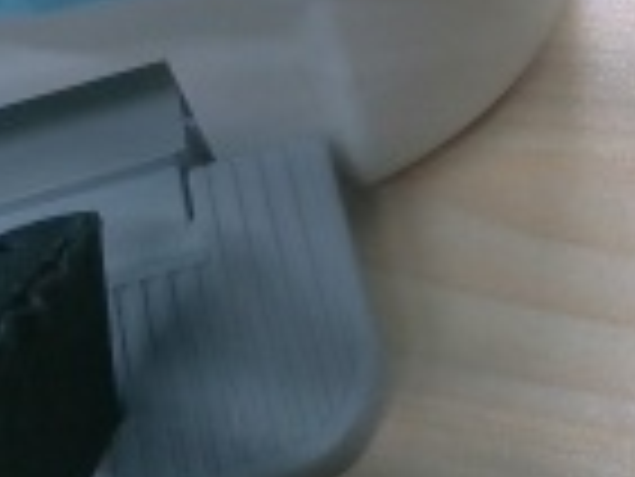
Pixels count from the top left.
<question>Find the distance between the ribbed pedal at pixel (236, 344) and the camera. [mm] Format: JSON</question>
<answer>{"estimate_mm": 98}</answer>
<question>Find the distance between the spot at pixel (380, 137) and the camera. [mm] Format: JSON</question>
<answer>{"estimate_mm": 124}</answer>
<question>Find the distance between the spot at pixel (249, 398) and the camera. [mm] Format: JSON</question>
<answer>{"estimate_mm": 97}</answer>
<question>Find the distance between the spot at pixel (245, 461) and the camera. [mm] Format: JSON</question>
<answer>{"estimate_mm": 103}</answer>
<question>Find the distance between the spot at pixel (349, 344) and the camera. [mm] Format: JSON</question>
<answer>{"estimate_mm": 110}</answer>
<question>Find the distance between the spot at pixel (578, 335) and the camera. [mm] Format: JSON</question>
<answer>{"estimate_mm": 116}</answer>
